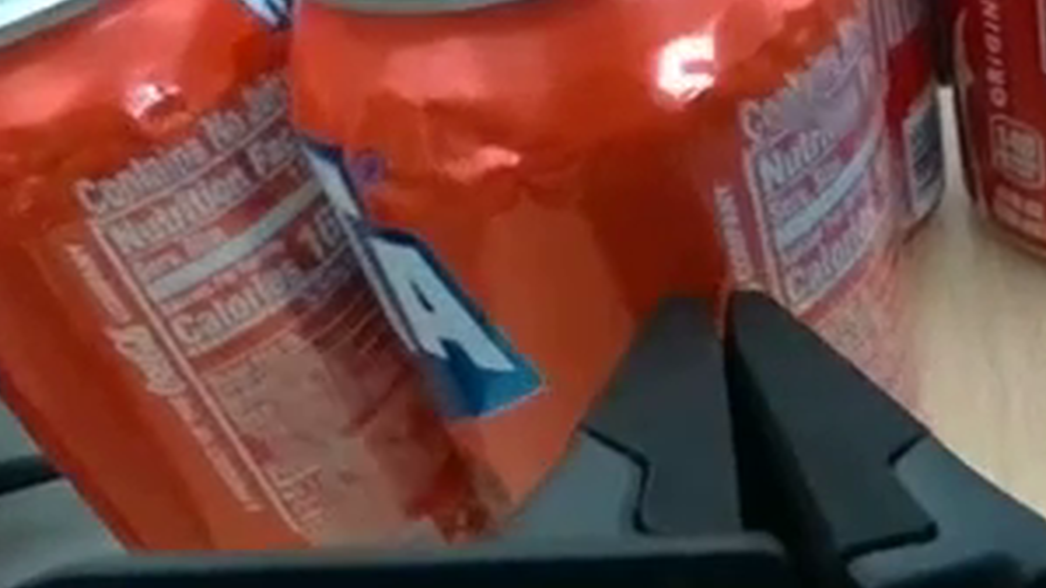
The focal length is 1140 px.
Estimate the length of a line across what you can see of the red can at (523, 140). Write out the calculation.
Actual size ≈ 5.7 cm
Edge pixels: (329, 193), (870, 47)
Apparent size = √((870 - 329)² + (193 - 47)²) = 560 px
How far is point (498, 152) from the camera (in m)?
0.103
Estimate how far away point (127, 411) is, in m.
0.141
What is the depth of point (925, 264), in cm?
22.5
